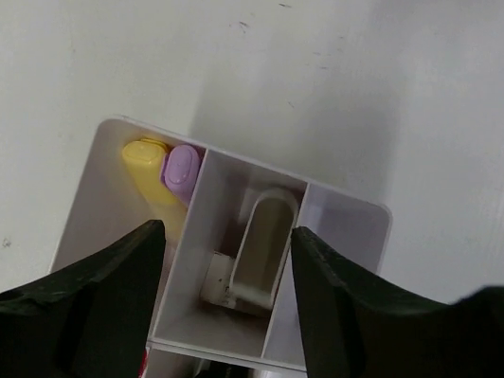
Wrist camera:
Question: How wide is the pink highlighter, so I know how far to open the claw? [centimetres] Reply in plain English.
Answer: 1.8cm wide.

